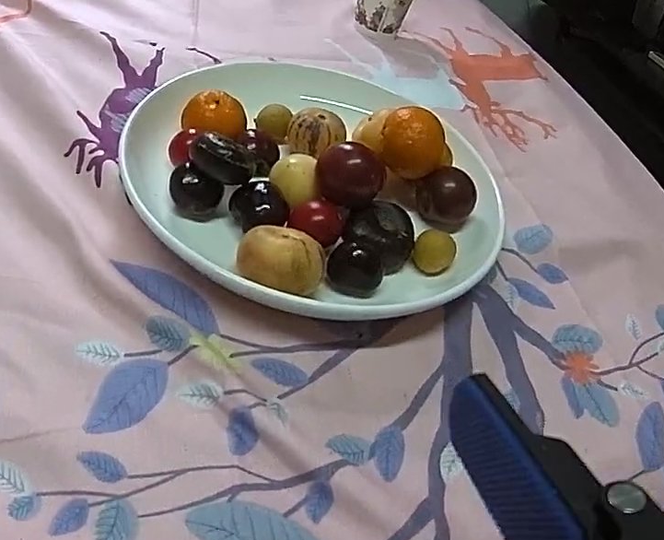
- white plate position in the image: (468,276)
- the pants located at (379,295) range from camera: Not in view.
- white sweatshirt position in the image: White sweatshirt not found.
